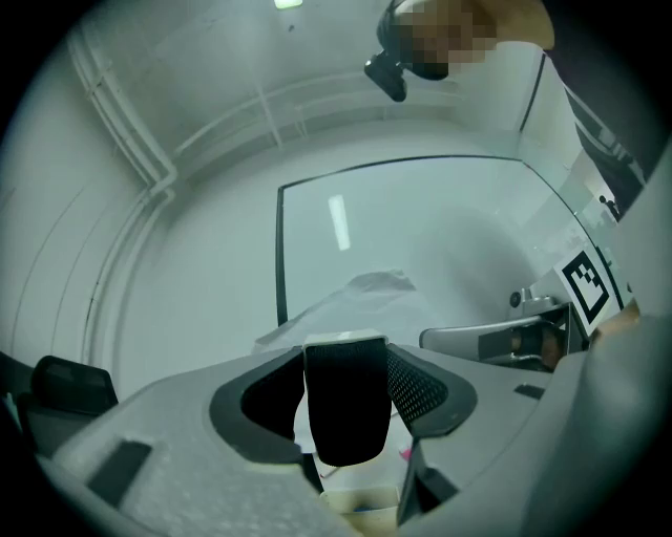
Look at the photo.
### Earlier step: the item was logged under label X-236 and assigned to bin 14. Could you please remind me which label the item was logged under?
Label X-236

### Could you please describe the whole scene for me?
A wide fisheye camera looks out past grey and black gripper parts into a room with white walls and pipes running along the left side. A large glossy panel with a dark frame stands in the middle, and a black-and-white square marker is on the right. Part of a person in dark clothing can be seen at the upper right, with their hand blurred out.

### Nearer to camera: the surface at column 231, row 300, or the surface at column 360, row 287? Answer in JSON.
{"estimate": "surface at column 360, row 287"}

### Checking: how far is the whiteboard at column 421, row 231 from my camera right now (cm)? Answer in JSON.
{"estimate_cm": 31.4}

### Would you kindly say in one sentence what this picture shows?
It is a fisheye view from a gripper-mounted camera, showing a dark object at the gripper in a pale room, with part of a person at the upper right.

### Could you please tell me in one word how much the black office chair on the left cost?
Unknown

